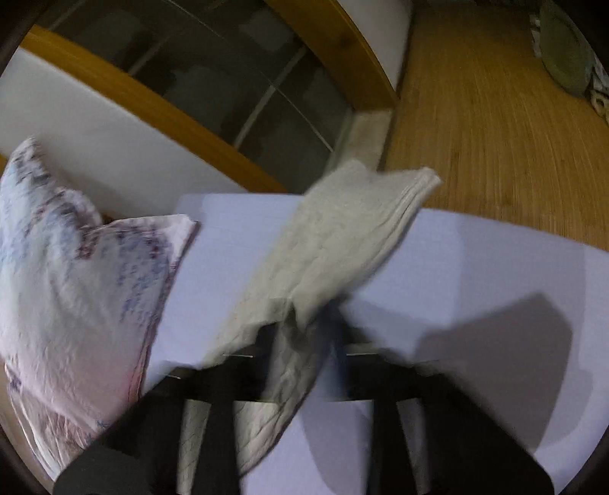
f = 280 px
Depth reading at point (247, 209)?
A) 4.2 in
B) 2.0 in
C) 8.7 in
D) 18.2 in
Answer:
C
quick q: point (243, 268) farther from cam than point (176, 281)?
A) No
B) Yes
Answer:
A
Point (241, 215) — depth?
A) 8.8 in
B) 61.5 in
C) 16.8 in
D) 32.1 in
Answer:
A
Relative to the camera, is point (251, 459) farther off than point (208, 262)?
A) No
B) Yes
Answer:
A
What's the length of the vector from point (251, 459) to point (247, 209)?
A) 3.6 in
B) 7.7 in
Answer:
B
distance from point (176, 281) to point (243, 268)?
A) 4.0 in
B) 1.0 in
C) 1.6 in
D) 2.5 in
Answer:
A
